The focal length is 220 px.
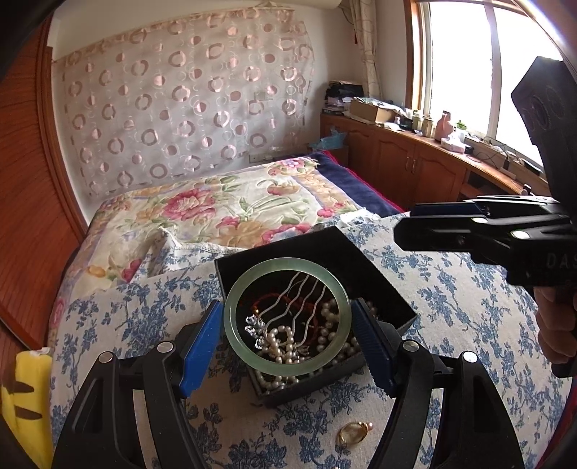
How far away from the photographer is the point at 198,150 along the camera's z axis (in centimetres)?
168.9

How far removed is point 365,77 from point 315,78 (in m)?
0.476

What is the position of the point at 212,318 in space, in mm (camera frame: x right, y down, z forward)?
(-36, 35, 97)

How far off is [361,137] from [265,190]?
1.058m

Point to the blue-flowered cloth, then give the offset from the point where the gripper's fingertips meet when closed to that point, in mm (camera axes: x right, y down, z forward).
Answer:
[451, 289], offset (208, 21, 92)

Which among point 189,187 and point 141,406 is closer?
point 141,406

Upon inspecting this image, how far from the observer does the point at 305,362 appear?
0.102m

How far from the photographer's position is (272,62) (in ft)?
4.663

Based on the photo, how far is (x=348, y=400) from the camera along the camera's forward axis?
144mm

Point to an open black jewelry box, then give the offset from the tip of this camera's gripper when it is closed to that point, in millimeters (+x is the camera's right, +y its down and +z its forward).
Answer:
[379, 285], offset (79, 0, 48)

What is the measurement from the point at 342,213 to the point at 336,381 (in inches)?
30.70

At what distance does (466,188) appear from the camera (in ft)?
2.986

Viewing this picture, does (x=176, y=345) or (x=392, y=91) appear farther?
(x=392, y=91)

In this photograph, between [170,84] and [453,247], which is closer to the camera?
[453,247]

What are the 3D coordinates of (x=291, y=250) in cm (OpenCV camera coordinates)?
(0.3, 0.5, 21.5)

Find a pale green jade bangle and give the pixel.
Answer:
(234,307)

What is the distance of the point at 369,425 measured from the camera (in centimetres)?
11.9

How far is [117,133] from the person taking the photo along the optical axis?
4.095 feet

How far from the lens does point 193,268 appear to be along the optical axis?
26.1cm

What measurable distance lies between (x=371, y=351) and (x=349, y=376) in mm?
107

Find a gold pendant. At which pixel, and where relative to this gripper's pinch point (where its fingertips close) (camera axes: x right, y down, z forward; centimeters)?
(352, 431), offset (4.9, 10.8, -1.0)
